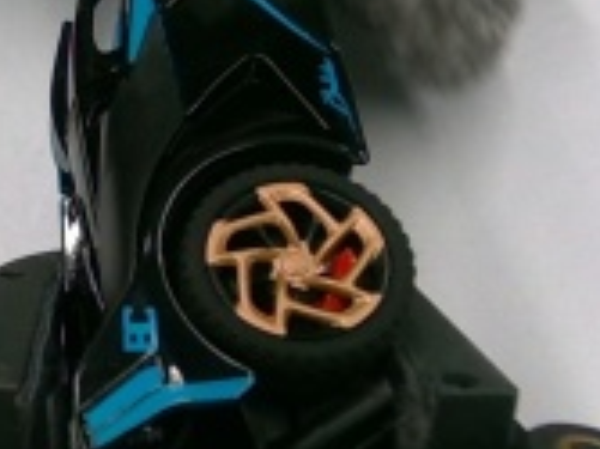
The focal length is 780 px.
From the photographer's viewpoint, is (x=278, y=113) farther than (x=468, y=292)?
No

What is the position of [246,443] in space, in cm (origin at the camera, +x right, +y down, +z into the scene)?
(-0.5, 2.1, 7.3)

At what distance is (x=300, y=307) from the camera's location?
0.074 meters

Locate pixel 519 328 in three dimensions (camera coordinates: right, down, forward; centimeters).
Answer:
(3.8, 1.9, 15.1)

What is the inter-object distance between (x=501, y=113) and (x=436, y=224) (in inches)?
1.33

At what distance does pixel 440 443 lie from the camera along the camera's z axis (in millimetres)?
69

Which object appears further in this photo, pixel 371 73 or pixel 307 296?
pixel 371 73

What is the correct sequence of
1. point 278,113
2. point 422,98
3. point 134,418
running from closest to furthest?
point 134,418, point 278,113, point 422,98

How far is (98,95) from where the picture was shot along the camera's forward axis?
97 mm

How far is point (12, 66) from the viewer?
0.166 meters

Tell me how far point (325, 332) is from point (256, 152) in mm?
23

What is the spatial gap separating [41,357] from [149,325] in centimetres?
1.1

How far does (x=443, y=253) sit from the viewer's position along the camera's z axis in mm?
157

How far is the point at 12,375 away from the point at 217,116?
0.123ft

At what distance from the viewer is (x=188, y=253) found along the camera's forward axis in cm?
7.5

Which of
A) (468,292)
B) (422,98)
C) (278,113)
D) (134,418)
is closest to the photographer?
(134,418)

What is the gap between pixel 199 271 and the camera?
74 millimetres

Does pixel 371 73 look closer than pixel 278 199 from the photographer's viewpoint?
No

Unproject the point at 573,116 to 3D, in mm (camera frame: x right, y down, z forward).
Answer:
(55, -22, 182)

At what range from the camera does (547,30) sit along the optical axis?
0.195m

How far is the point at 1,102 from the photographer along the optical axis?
16.0cm

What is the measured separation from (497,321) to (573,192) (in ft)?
0.117
